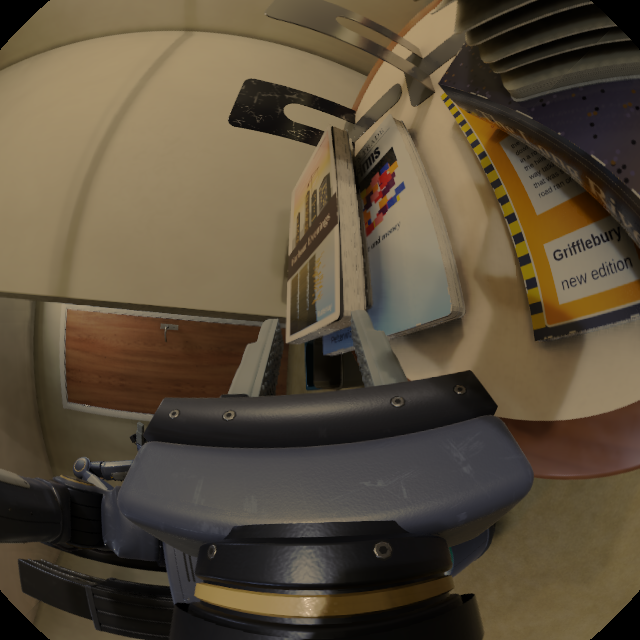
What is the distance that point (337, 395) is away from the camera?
0.243 feet

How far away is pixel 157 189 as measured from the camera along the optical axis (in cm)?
43.3

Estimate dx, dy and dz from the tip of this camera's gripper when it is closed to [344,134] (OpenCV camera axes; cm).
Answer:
(3.4, -24.0, 9.6)

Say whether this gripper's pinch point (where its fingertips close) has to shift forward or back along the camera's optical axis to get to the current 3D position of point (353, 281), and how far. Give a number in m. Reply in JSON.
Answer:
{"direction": "forward", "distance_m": 0.048}

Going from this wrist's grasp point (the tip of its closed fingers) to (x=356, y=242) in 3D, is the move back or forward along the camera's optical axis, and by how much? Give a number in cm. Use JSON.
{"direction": "forward", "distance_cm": 5.8}

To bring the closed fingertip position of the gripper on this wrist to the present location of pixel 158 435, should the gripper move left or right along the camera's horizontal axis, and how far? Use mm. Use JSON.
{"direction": "left", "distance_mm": 47}

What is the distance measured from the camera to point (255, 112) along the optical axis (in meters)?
0.29

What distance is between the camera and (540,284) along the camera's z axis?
0.10 meters

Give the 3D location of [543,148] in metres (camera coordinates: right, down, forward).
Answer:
(0.101, -0.078, 0.063)

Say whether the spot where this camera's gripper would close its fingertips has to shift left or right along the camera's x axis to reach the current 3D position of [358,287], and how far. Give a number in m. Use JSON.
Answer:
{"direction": "right", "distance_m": 0.035}

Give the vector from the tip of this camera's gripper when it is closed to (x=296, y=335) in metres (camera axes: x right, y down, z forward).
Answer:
(-0.026, 0.013, 0.136)

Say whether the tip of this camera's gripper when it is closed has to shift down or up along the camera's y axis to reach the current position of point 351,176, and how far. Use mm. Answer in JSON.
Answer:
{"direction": "up", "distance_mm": 161}

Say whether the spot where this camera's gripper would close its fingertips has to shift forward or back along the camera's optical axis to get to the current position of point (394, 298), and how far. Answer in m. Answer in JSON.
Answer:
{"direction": "forward", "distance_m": 0.050}

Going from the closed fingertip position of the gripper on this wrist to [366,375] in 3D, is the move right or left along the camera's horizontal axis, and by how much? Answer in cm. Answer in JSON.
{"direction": "right", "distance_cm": 2.4}

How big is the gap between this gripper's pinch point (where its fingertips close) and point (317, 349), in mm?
647

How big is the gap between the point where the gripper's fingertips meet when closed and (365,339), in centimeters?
4.6

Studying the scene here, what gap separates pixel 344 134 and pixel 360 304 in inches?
8.98

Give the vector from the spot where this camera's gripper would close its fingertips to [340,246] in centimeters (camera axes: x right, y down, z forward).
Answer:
(2.1, -7.0, 5.1)
